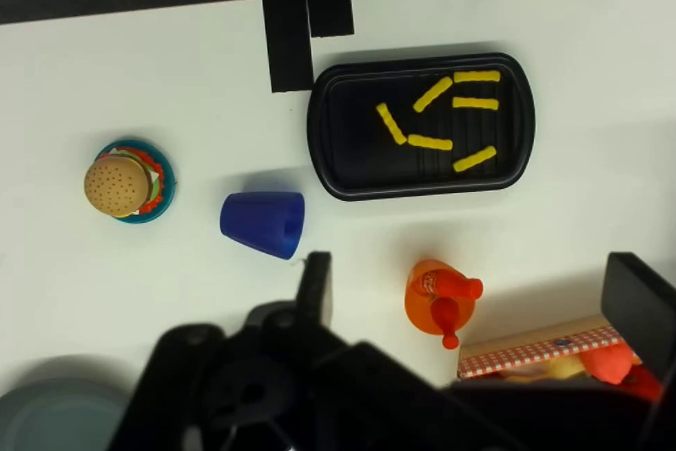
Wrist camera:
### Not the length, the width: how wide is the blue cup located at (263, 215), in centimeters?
6.6 centimeters

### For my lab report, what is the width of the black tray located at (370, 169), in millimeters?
152 millimeters

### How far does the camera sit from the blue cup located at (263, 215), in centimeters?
55.0 centimeters

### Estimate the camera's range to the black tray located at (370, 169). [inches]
23.5 inches

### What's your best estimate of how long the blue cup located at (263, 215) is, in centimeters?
9.5 centimeters

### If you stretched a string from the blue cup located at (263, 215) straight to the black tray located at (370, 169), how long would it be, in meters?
0.137 meters

